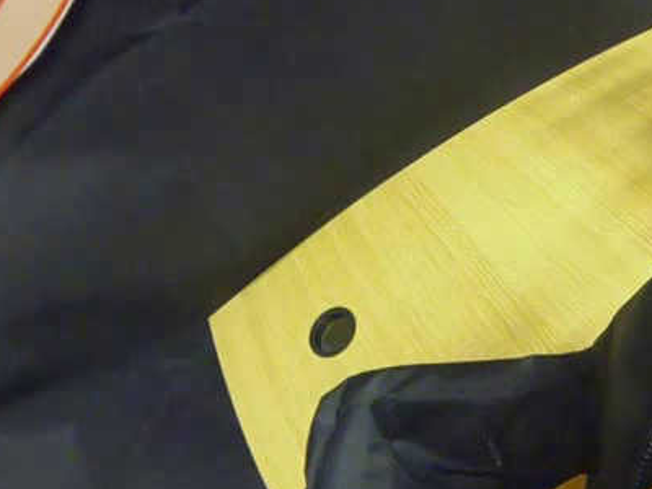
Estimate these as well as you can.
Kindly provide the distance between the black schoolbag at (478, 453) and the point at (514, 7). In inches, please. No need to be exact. 18 in
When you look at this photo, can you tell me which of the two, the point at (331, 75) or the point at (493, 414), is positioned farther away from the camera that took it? the point at (331, 75)
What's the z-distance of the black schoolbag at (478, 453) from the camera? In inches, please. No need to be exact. 13 in
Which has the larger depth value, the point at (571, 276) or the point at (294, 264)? the point at (294, 264)
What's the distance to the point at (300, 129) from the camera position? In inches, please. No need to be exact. 20 in
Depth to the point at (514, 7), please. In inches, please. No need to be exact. 18 in
